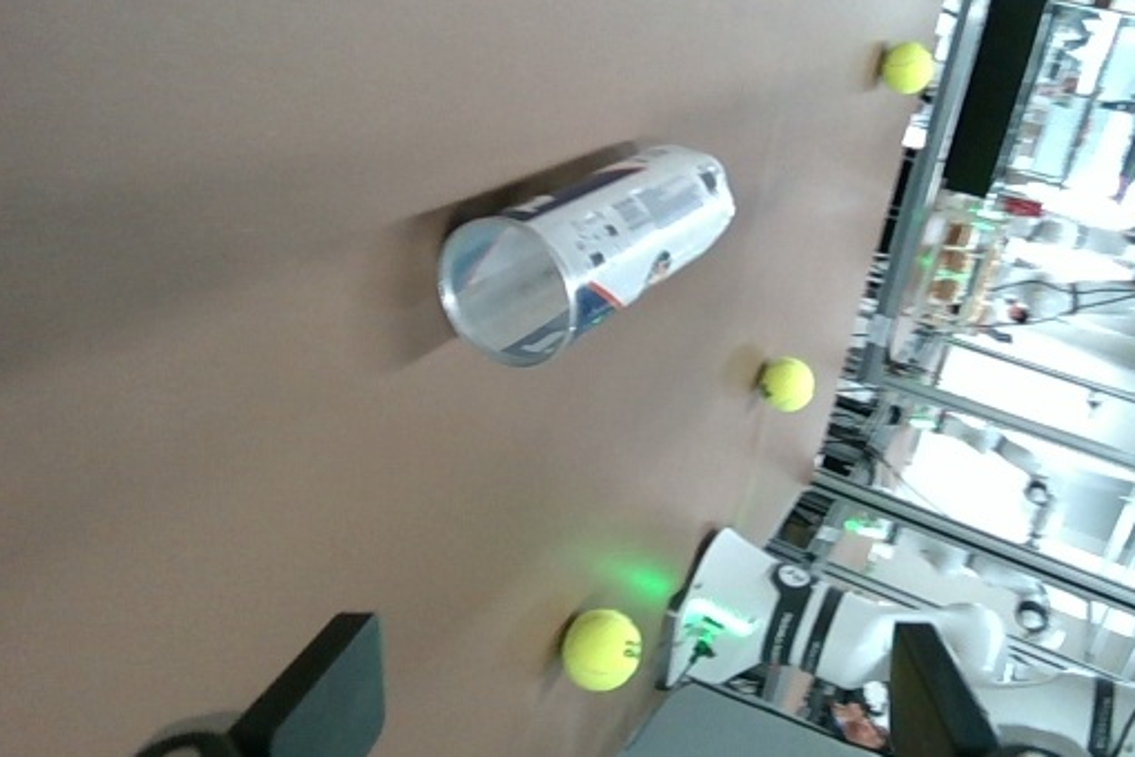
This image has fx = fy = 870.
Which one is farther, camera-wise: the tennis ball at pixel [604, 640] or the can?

The tennis ball

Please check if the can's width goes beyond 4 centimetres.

Yes

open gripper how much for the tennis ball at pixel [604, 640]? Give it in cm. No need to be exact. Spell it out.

Seven centimetres

